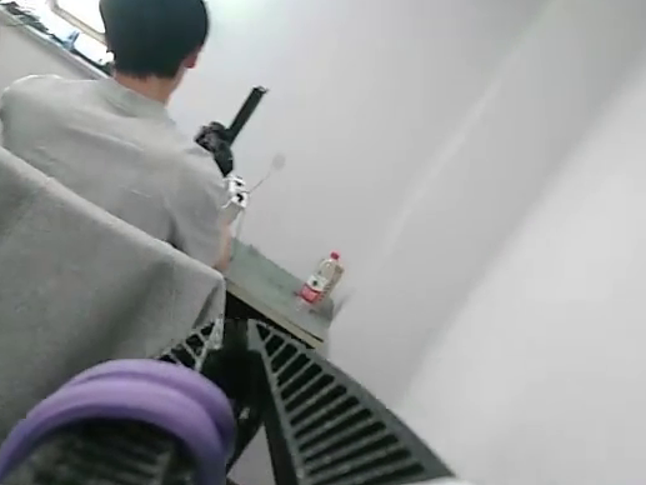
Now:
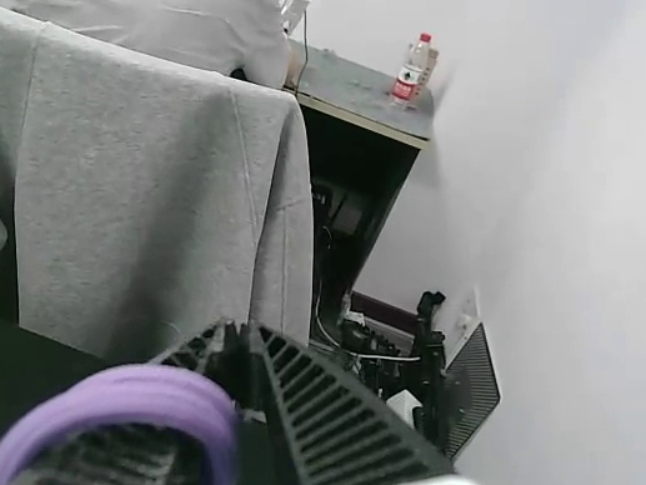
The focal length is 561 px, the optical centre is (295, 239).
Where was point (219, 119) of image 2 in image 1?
[159, 280]
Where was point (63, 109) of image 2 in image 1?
[39, 244]
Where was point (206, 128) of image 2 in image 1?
[150, 284]
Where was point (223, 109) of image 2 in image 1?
[164, 273]
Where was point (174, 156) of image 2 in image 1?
[117, 301]
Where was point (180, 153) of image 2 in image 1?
[123, 299]
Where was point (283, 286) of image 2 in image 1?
hidden
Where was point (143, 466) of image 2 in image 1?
on the gripper
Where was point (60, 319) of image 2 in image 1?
out of view
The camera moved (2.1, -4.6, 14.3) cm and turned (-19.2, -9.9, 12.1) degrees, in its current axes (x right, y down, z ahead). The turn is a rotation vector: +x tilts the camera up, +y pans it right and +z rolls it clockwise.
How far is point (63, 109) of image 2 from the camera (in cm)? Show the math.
Match in image 1: (39, 244)
Lens distortion: small
Without the rotation = (39, 244) rotated by (19.2, 9.9, -12.1) degrees = (128, 100)
Parallax in x = 128 - 63 = 65 px
Pixels from centre = 128 - 295 = -167 px
Depth = (focal length · move right - pixels from centre · move ahead) / parallax = (561 · 2.1 - (-167) · 14.3) / 65 = (1178.1 - (-2388.1)) / 65 = 3566.2 / 65 = 54.9 cm
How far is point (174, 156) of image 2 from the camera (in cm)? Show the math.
Match in image 1: (117, 301)
Lens distortion: small
Without the rotation = (117, 301) rotated by (19.2, 9.9, -12.1) degrees = (215, 138)
Parallax in x = 215 - 174 = 41 px
Pixels from centre = 215 - 295 = -80 px
Depth = (focal length · move right - pixels from centre · move ahead) / parallax = (561 · 2.1 - (-80) · 14.3) / 41 = (1178.1 - (-1144)) / 41 = 2322.1 / 41 = 56.6 cm
